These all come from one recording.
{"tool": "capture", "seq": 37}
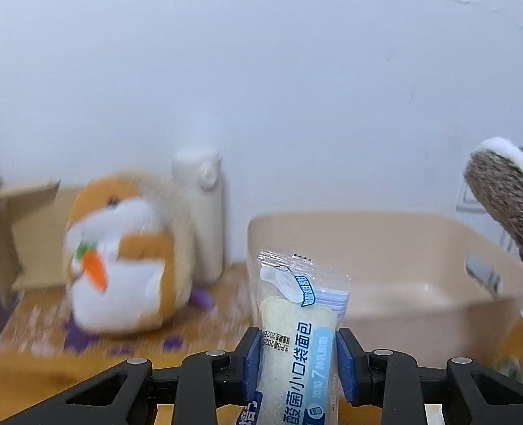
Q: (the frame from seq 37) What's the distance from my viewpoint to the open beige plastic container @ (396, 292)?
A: Roughly 47.3 centimeters from the viewpoint.
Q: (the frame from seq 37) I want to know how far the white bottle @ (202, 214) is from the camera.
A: The white bottle @ (202, 214) sits about 44.9 centimeters away.
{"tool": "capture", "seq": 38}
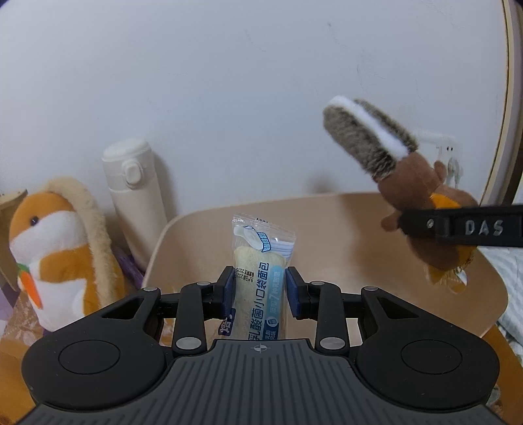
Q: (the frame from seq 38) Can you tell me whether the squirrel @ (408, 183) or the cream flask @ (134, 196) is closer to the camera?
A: The squirrel is nearer the lens.
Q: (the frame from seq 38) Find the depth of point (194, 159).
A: The depth is 31.5 centimeters.
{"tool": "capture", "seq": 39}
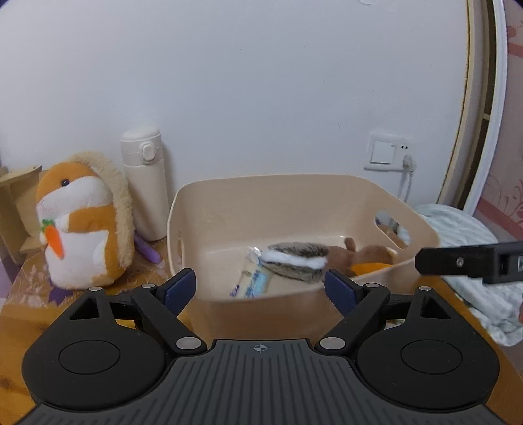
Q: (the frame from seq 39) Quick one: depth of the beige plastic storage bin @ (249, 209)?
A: Approximately 35.6 centimeters.
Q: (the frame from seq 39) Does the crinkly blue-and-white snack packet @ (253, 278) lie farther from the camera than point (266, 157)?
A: No.
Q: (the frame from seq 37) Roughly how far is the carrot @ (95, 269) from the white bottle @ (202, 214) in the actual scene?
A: It comes to 16.0 centimeters.
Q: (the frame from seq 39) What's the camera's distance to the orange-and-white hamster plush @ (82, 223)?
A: Looks like 22.3 centimeters.
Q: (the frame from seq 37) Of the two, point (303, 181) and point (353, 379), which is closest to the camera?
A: It's point (353, 379).
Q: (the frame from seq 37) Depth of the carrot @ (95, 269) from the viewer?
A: 33.0 centimeters from the camera.
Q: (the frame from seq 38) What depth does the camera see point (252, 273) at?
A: The camera is 12.6 centimeters from point (252, 273).
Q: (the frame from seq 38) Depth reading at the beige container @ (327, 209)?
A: 26.6 centimeters.
